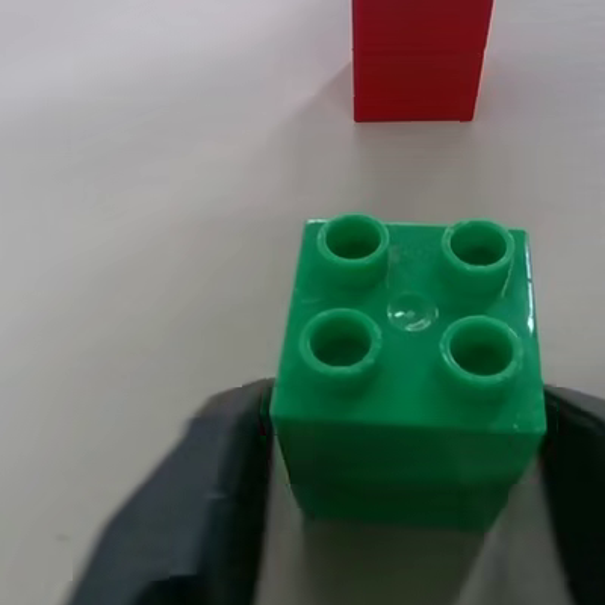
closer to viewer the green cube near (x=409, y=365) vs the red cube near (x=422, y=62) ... the green cube
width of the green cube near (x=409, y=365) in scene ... 0.03 m
